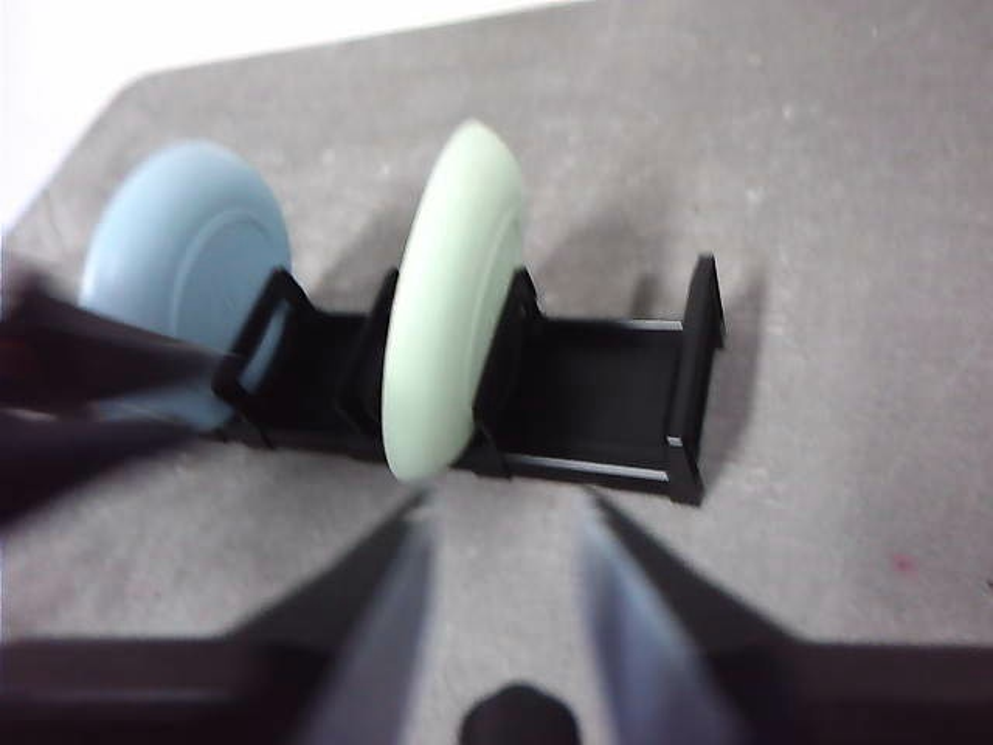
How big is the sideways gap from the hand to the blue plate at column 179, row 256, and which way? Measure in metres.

left 0.190

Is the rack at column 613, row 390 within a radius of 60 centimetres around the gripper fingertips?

Yes.

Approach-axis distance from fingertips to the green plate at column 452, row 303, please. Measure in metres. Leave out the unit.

0.193

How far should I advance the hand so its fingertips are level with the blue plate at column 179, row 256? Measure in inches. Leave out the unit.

11.7

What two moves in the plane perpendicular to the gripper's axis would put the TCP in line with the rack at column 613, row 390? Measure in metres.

right 0.067, down 0.101

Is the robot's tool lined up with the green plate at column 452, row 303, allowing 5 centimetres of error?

Yes.

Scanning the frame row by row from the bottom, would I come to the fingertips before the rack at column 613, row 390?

Yes.

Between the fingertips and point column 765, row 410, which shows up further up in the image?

Point column 765, row 410.

